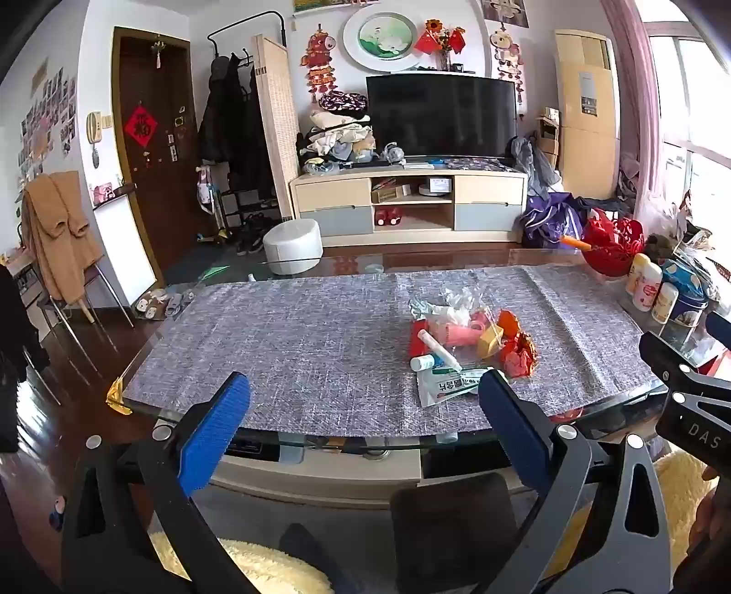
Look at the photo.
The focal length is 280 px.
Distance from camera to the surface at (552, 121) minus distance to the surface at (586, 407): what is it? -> 1.10 m.
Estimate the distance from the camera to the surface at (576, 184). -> 1.48 m.
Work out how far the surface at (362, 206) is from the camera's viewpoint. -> 1.68 m.
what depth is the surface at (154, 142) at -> 1.58 m.
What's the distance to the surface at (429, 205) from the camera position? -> 1.86 m.
